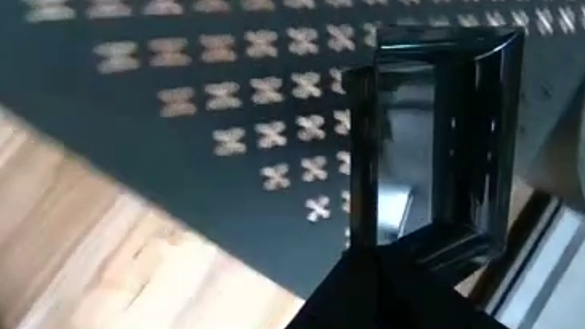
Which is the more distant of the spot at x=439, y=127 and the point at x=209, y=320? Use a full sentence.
Between the spot at x=439, y=127 and the point at x=209, y=320, the one lying at greater depth is the point at x=209, y=320.
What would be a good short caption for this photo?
Shiny black object above a dark patterned surface
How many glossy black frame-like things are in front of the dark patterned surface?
One
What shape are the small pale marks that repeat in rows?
Like small X's or crosses
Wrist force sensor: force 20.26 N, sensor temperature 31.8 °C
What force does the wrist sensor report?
The wrist sensor reports a force of 20.26 N.
